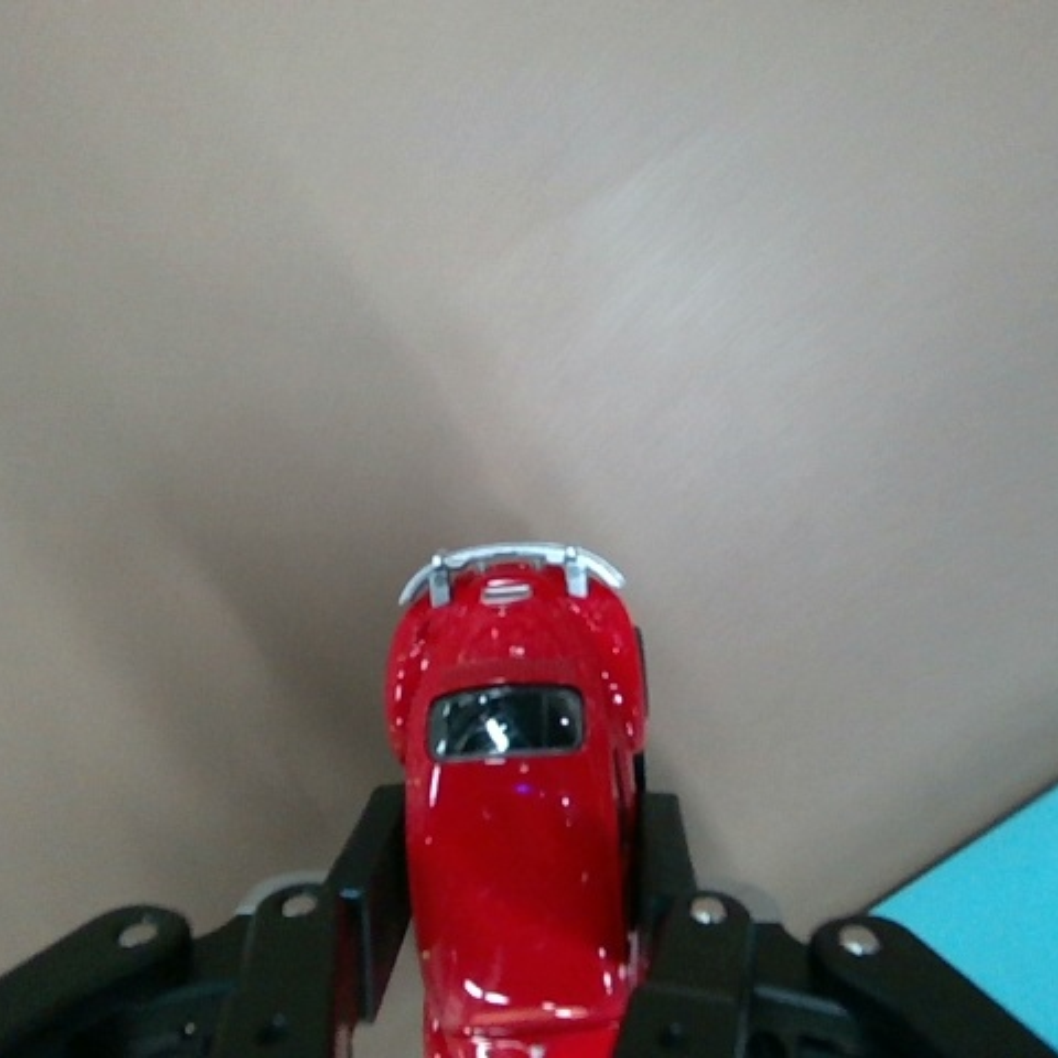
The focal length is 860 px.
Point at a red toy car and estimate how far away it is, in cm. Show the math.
Location: (516, 677)
Edge pixels: (406, 800), (635, 800)
Apparent size = 635 - 406 = 229 px
True size ≈ 3.8 cm
Distance = focal length * true size / apparent size = 860 * 3.8 / 229 = 14.3 cm
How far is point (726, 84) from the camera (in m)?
0.189
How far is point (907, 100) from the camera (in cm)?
19.2
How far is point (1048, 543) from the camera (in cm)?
20.8
